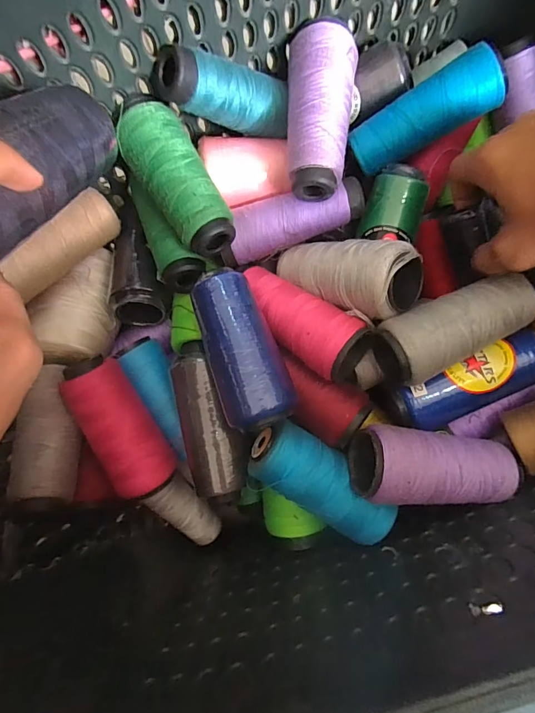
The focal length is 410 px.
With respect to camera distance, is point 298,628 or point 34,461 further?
point 34,461

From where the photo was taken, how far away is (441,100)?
29.9cm

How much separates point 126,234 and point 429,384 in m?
0.275

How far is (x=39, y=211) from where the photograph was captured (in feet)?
0.613

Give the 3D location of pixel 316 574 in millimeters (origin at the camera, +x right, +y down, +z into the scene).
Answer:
(35, 156, 297)

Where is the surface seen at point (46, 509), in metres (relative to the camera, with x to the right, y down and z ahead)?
(-0.153, 0.106, 0.287)

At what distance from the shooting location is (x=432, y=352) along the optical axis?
0.876ft

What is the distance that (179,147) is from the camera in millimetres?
285

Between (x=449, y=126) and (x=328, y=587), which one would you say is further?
(x=449, y=126)

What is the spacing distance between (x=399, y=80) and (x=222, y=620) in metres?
0.409

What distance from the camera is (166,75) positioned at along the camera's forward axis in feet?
0.893

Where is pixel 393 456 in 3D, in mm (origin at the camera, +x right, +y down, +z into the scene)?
(80, 64, 262)

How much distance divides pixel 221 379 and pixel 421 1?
324mm

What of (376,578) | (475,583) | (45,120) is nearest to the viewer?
(45,120)

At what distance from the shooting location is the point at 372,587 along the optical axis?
9.99 inches

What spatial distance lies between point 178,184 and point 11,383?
171 mm

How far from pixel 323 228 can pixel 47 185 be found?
0.201 m

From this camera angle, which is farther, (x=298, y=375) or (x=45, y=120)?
(x=298, y=375)

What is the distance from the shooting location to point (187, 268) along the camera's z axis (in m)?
0.305

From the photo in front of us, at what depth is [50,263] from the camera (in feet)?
1.020

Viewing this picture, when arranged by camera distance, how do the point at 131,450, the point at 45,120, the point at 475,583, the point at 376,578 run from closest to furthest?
1. the point at 45,120
2. the point at 475,583
3. the point at 376,578
4. the point at 131,450

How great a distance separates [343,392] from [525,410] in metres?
0.131

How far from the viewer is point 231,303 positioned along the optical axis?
0.292 meters
